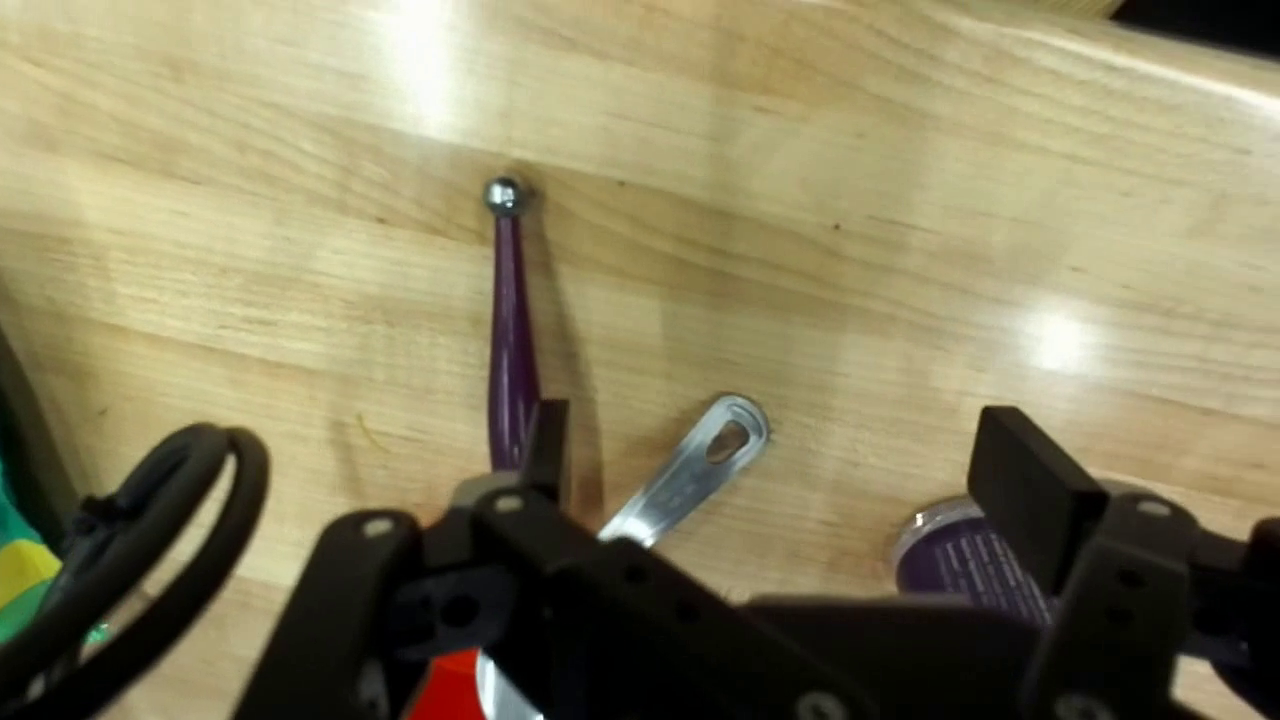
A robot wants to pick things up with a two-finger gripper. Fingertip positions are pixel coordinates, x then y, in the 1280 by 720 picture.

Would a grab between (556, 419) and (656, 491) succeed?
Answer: No

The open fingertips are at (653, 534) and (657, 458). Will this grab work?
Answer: No

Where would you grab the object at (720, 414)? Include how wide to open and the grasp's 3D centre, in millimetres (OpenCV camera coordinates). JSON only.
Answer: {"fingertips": [[634, 432], [735, 500]], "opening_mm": 42, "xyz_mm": [15, 34, 235]}

